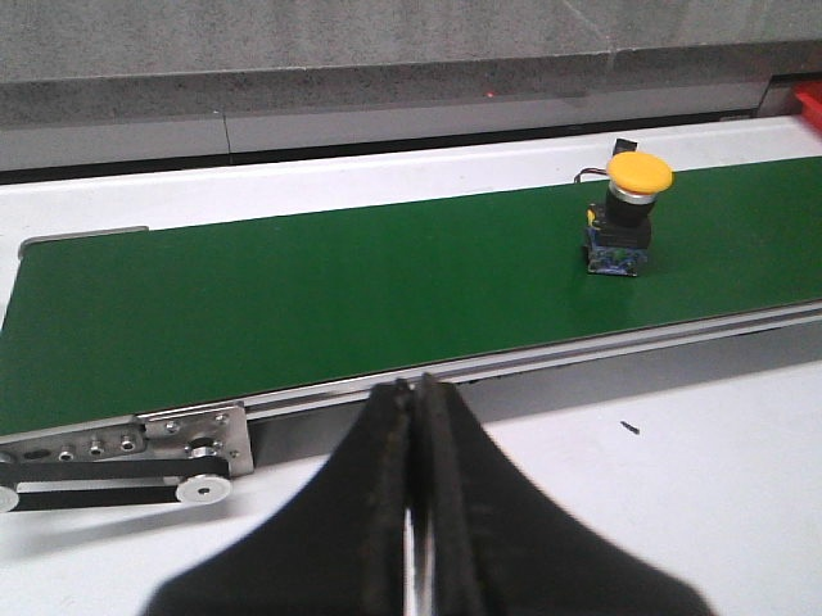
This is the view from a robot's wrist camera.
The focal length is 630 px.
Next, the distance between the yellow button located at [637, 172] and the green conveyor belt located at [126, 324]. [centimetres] 31.5 centimetres
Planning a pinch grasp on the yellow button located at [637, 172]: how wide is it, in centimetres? 3.7 centimetres
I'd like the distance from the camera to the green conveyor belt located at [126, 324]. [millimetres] 363 millimetres
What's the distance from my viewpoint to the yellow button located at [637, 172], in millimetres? 385 millimetres
